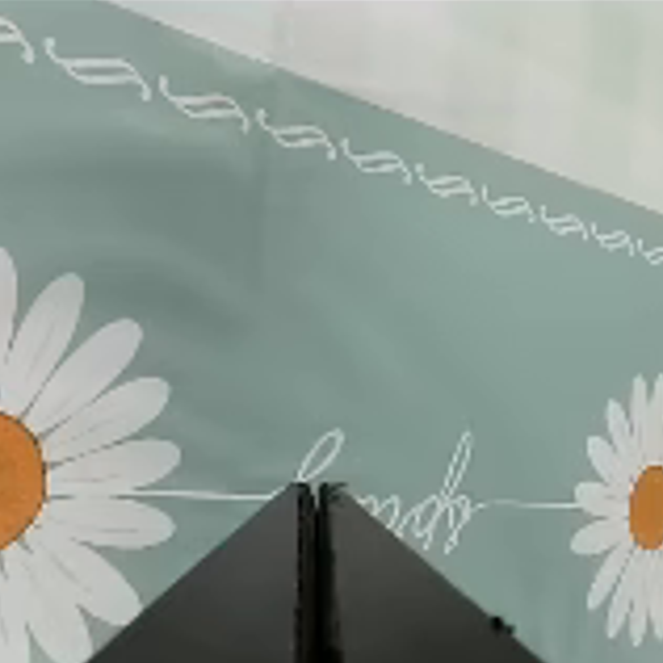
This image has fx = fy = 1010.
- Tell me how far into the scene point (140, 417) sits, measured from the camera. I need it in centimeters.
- It's about 28.7 cm away.
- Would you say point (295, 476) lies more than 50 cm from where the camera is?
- No
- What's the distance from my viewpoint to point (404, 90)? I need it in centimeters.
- Depth: 35.4 cm.
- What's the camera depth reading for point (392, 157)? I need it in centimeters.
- About 35.0 cm.
